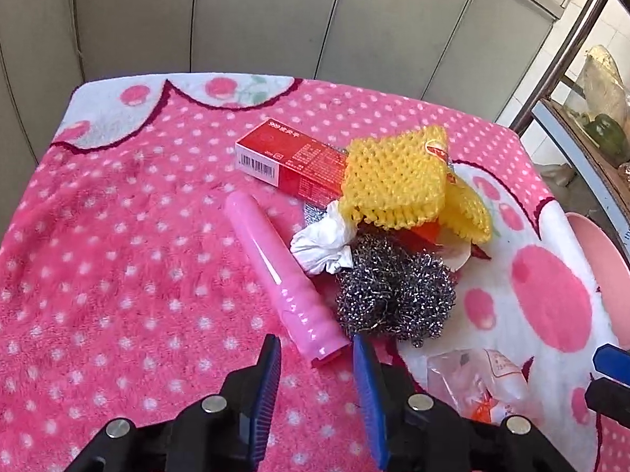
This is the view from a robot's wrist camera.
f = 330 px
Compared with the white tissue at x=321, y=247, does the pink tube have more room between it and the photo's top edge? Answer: Yes.
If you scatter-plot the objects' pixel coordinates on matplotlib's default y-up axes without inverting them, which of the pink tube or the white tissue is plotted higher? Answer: The pink tube.
